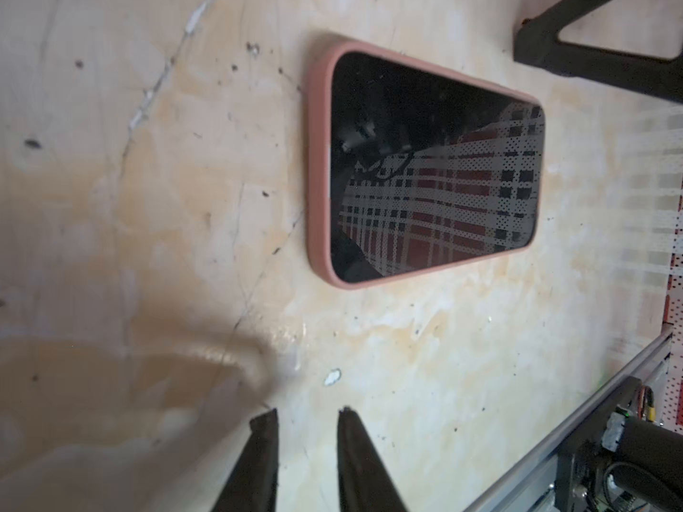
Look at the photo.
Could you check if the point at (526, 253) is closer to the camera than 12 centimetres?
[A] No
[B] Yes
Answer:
[A]
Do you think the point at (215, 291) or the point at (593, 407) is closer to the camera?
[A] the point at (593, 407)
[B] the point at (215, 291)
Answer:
[B]
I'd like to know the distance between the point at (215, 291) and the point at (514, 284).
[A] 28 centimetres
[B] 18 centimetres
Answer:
[B]
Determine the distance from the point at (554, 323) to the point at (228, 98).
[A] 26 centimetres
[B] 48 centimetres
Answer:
[A]
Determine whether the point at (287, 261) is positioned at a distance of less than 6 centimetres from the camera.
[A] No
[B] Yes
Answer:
[A]
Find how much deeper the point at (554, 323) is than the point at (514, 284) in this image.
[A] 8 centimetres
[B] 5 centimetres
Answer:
[B]
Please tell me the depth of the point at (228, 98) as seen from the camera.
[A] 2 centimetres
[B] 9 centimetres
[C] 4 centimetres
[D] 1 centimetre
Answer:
[B]
